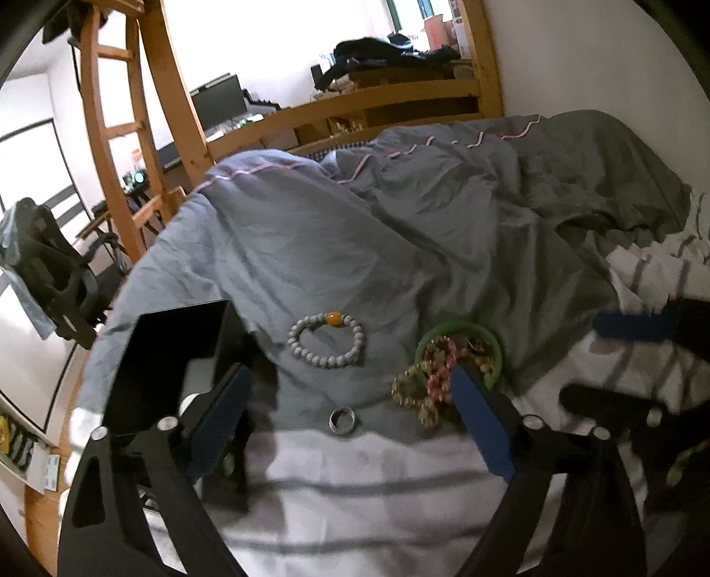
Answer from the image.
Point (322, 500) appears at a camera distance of 14.2 cm.
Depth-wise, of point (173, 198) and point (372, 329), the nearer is point (372, 329).
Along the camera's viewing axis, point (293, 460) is 16.8 cm out.
